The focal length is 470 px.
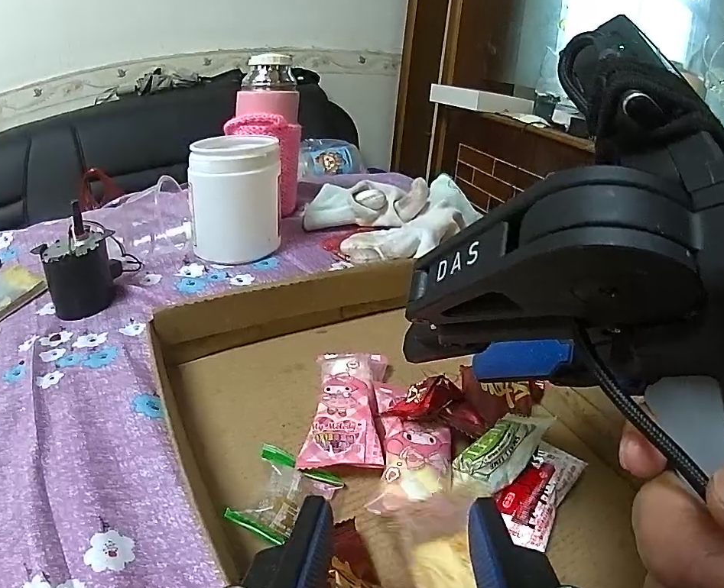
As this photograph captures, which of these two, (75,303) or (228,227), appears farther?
(228,227)

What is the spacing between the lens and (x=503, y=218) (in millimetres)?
100

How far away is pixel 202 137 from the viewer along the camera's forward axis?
1.336 m

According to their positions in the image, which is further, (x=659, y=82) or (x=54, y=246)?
(x=54, y=246)

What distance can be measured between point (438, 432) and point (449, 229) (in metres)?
0.254

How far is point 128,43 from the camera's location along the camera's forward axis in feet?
4.179

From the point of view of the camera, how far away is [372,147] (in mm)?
1884

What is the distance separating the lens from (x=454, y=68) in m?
1.326

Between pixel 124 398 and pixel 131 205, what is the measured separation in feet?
1.200

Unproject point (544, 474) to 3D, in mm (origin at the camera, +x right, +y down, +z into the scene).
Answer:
(84, 81, 192)

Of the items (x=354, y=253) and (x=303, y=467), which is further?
(x=354, y=253)

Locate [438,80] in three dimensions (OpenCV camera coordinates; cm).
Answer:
(22.8, -70.2, 140.6)

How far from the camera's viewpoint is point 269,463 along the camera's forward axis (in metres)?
0.212

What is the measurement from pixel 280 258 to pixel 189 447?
0.242 m

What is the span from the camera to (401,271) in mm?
340

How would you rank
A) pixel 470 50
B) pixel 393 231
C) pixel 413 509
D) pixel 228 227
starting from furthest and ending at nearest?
pixel 470 50, pixel 393 231, pixel 228 227, pixel 413 509

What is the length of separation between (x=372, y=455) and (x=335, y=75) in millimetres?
1740

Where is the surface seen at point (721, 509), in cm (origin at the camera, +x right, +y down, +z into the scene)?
(6.5, 3.6, 6.0)

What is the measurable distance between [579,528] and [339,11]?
1.832m

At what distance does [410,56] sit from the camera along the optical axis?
1.503m

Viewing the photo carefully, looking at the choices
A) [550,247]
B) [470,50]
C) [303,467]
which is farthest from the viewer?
[470,50]

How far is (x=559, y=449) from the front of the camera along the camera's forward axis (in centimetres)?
21.3

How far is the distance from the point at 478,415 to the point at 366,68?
1778mm
